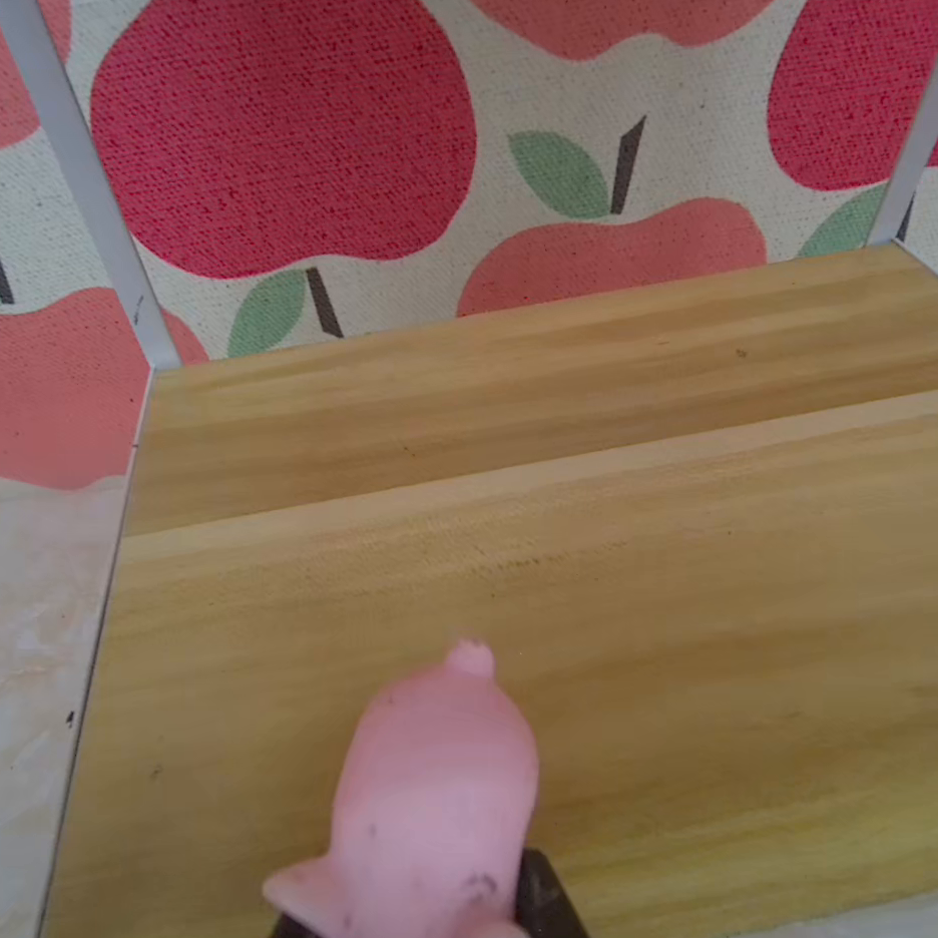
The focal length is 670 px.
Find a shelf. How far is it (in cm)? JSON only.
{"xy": [781, 638], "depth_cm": 15.9}
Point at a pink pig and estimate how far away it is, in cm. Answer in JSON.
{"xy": [433, 804], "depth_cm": 8.3}
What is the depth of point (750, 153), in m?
0.360
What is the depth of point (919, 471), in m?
0.187
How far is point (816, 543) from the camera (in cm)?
17.5
